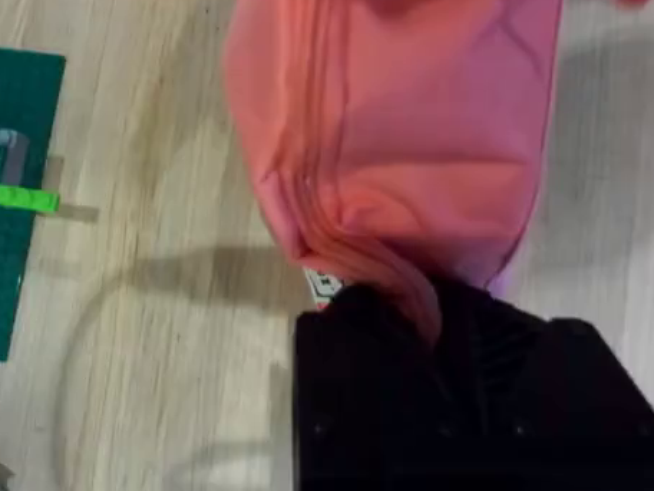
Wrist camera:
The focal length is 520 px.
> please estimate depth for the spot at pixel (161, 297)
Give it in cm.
25.4
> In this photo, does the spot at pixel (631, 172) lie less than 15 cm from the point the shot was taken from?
no
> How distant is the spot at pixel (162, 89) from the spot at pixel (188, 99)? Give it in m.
0.015
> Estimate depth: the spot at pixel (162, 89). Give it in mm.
267
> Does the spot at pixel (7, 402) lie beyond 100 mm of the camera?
yes
